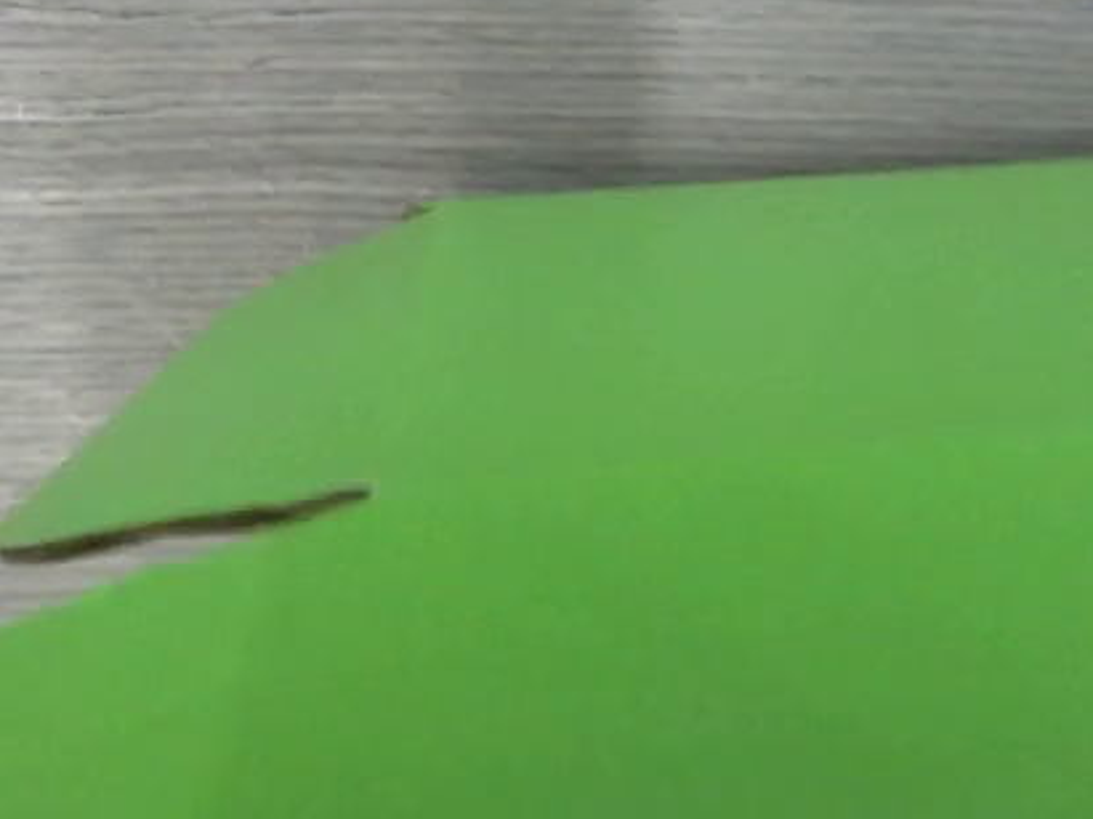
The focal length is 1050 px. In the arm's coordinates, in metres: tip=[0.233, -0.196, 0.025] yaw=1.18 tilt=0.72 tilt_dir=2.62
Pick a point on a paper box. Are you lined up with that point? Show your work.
Paper box: pixel (910, 599)
Where the gripper would land if lowered vertically: (604, 501)
Offset right in the image ≈ -0.001 m
Offset up in the image ≈ 0.028 m, after correcting for the viewing angle (in raw pixels, the point is below the landing spot)
Image right, in the arm's axes = (cos(yaw), sin(yaw)) = (cos(1.18), sin(1.18)) = (0.381, 0.925)
Image up, in the arm's axes = (-sin(yaw), cos(yaw)) = (-0.925, 0.381)
Move = offset right * image right + offset up * image up = -0.001 * (0.381, 0.925) + 0.028 * (-0.925, 0.381) = (-0.026, 0.010) m
Target = tip + move = (0.233, -0.196) + (-0.026, 0.010) = (0.207, -0.186) m
Distance to move = sqrt((-0.026)^2 + 0.010^2) = 0.028 m
Lined up (within 0.02 m)? 0.028 >= 0.02, so no
